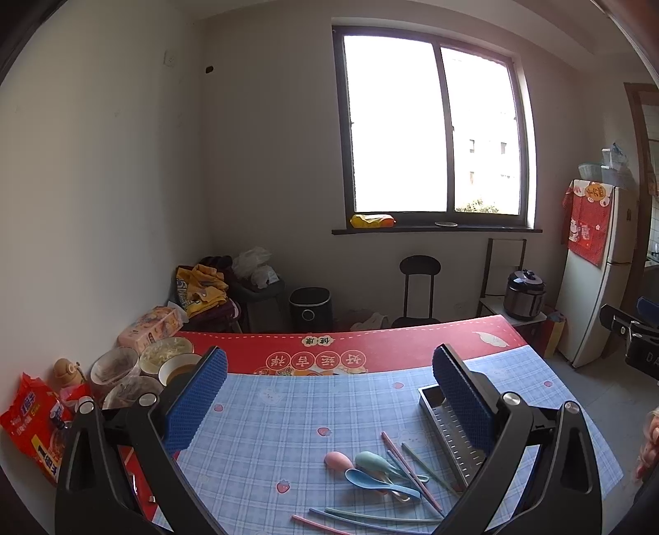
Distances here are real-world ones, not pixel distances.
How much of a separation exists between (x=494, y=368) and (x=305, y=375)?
53.3cm

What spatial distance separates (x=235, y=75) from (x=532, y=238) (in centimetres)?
227.2

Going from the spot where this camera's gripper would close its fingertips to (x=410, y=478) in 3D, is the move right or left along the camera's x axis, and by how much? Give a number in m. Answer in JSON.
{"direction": "right", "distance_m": 0.149}

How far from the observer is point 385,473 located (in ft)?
1.14

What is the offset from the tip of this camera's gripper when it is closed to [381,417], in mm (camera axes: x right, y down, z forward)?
(120, 283, 359)

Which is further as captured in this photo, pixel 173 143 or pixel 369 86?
pixel 369 86

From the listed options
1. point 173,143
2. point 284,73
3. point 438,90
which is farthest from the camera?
point 438,90

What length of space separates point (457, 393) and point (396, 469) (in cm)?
41.5

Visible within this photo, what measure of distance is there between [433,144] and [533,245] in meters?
1.06

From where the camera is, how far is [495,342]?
2.177 ft

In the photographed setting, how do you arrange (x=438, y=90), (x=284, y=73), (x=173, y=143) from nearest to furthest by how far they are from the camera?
1. (x=173, y=143)
2. (x=284, y=73)
3. (x=438, y=90)

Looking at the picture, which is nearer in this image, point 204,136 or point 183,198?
point 183,198

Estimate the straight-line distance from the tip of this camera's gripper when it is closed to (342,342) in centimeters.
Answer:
66.8

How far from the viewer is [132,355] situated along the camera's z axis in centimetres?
58.0

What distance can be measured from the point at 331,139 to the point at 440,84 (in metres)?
0.88

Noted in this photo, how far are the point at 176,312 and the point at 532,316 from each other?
1.86 m

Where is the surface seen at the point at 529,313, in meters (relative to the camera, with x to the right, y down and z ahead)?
(1.210, 0.240, 1.156)

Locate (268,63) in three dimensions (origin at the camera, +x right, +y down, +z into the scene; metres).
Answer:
(-0.345, -1.233, 1.073)

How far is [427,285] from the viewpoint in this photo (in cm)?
146.6

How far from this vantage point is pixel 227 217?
1.39 meters

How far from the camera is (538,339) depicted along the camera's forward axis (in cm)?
142.8

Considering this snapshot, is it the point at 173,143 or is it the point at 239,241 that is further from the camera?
the point at 239,241

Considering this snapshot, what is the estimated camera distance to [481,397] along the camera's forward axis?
0.232ft

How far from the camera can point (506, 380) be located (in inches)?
20.04

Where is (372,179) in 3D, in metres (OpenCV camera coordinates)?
(0.277, -0.574, 1.456)

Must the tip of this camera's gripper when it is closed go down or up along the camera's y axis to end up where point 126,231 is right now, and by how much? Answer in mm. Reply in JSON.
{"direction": "up", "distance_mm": 194}

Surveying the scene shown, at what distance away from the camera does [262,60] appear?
1.06 m
